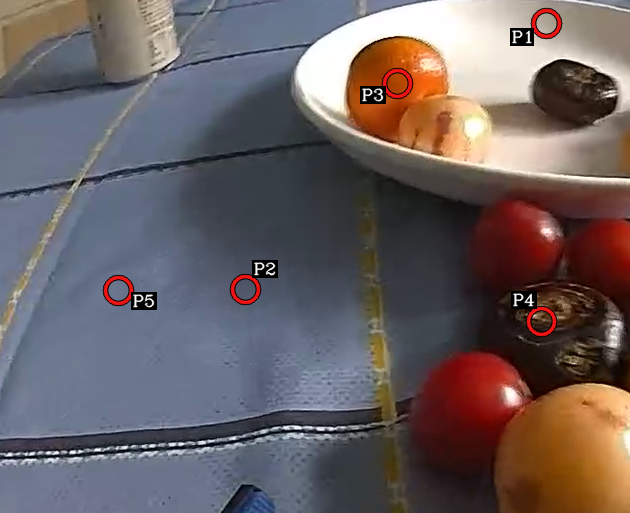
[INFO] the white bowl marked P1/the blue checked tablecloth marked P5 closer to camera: The blue checked tablecloth.
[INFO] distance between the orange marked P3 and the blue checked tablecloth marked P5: 5.6 inches.
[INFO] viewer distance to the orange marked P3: 9.6 inches.
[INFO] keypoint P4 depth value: 6.2 inches.
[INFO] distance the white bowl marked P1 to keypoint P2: 11.1 inches.
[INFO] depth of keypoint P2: 8.7 inches.
